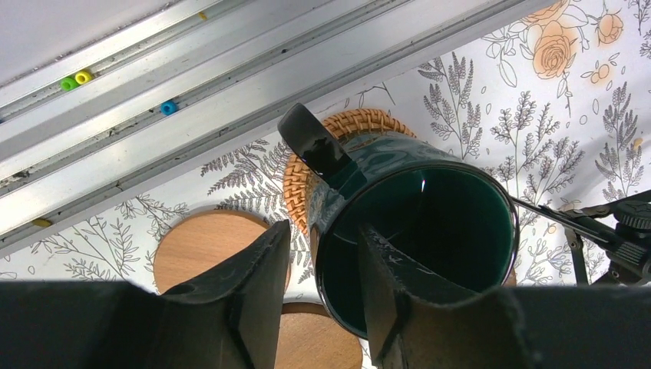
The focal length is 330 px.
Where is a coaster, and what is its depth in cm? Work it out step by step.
Position in the image: (211, 236)
Edges: (154, 268), (250, 213)
Size in the image = √((250 - 154)² + (268 - 213)²) = 111 px
Real size ≈ 7.3 cm
Depth = focal length × real size / size in the image = 330 × 7.3 / 111 = 21.7 cm
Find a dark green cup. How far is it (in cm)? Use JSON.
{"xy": [414, 204], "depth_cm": 20.7}
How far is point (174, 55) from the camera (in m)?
0.199
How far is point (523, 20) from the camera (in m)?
0.199
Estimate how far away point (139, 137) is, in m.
0.202
